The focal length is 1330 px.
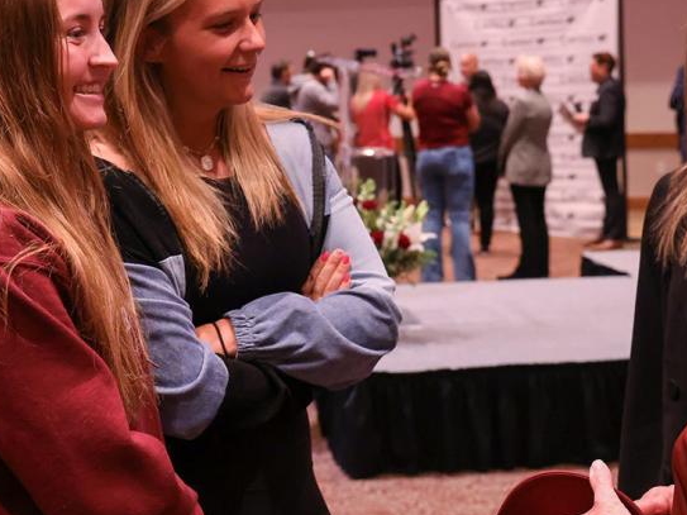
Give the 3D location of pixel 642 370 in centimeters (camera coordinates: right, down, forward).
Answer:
(49, 18, 216)

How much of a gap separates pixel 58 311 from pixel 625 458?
3.78 ft

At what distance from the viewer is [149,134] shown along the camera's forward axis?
1.85 metres

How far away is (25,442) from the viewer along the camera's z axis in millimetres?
1310

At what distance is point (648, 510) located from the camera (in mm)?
1624

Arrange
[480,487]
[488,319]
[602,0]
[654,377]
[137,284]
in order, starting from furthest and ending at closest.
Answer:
[602,0] → [488,319] → [480,487] → [654,377] → [137,284]

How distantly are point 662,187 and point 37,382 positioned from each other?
1196mm

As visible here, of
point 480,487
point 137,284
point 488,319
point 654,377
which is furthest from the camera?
point 488,319

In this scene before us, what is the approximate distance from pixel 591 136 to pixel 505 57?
4.69ft

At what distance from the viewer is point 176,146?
6.17 ft

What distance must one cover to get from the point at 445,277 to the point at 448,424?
180 inches

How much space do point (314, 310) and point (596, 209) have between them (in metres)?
9.45

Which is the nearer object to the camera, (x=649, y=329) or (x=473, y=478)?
(x=649, y=329)

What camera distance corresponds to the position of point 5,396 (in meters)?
1.31

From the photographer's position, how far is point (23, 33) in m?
1.46

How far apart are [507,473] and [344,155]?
408 centimetres

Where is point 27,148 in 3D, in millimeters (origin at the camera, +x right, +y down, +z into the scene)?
(-337, -116, 1453)

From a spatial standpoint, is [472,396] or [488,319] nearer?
[472,396]

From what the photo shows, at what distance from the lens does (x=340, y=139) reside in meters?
8.82

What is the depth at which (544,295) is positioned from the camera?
6155 millimetres

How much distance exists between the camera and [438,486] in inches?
187

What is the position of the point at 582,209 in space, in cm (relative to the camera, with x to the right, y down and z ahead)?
(202, -41, 1116)

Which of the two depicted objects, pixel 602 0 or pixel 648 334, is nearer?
pixel 648 334
